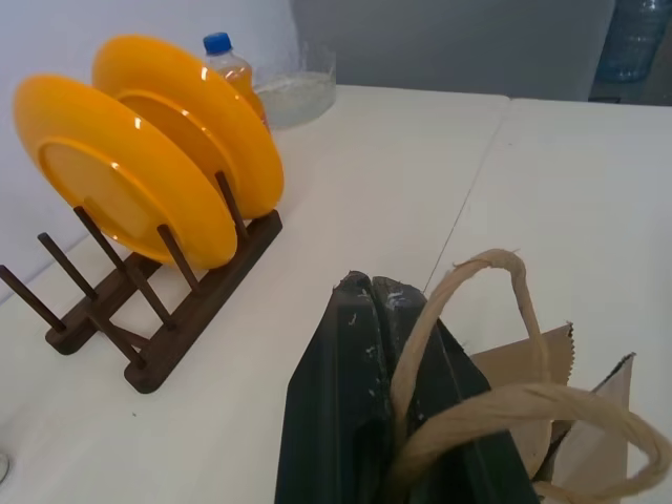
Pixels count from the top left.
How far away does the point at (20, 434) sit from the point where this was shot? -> In this image, the depth of the point at (20, 434) is roughly 30.5 centimeters.
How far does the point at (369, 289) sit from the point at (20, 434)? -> A straight line from the point at (20, 434) to the point at (369, 289) would be 35.1 centimeters long.
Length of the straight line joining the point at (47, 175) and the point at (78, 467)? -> Measured in 3D, the distance from the point at (47, 175) to the point at (78, 467) is 21.8 centimeters.
